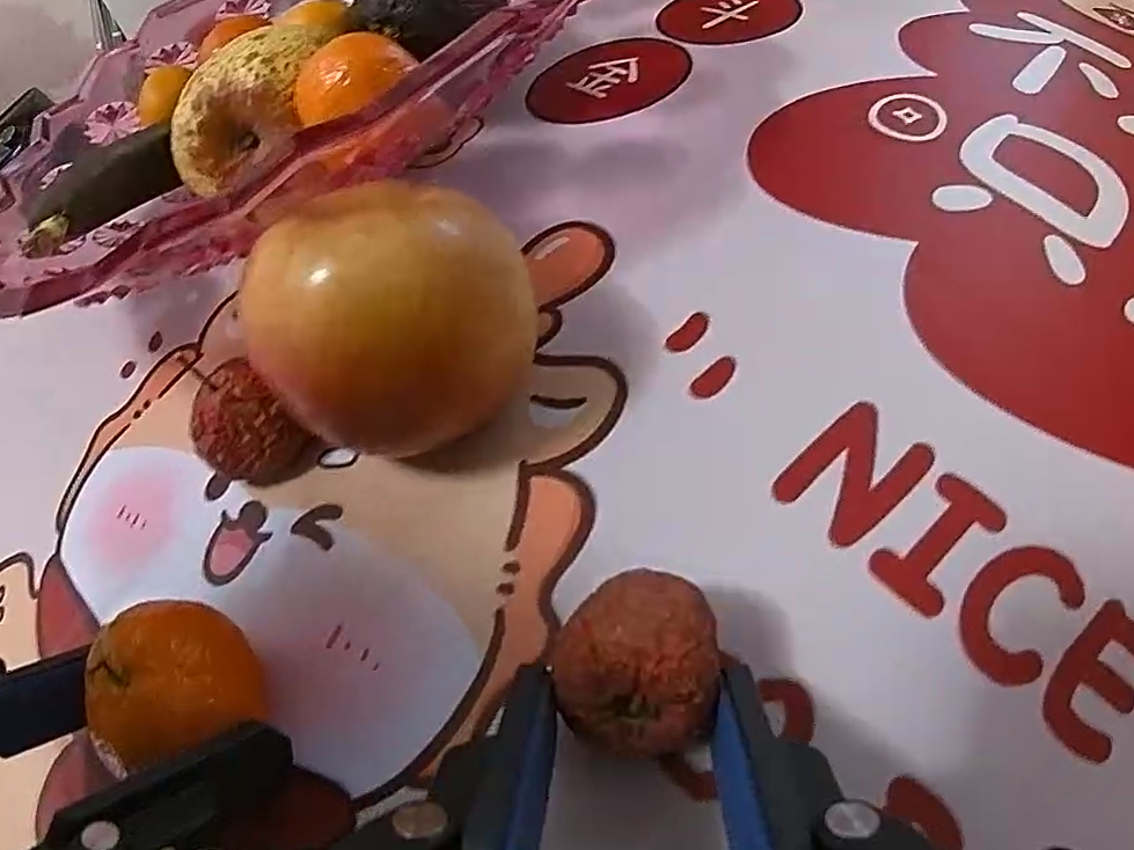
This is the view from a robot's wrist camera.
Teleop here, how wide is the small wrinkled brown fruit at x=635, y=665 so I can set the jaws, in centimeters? 3 cm.
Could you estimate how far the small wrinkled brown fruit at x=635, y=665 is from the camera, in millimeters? 106 mm.
